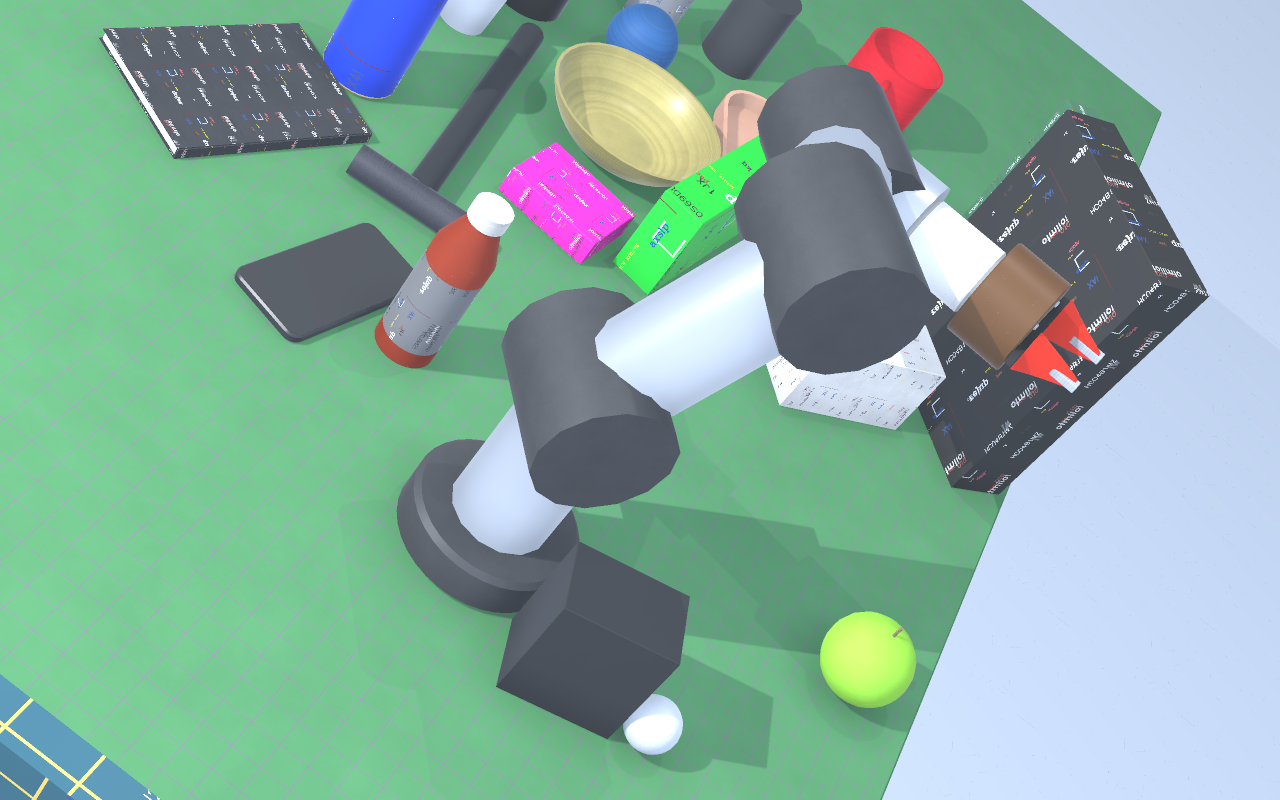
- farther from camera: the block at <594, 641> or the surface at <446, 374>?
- the surface at <446, 374>
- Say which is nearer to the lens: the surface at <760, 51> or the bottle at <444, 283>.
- the bottle at <444, 283>
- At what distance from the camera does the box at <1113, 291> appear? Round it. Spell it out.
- one hundred fifty-two centimetres
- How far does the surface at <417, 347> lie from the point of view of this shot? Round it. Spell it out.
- one hundred thirty-seven centimetres
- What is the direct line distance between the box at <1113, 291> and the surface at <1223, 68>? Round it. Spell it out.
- three hundred sixty-eight centimetres
